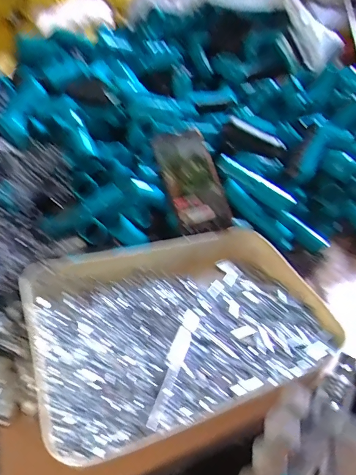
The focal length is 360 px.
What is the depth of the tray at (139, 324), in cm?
42.4
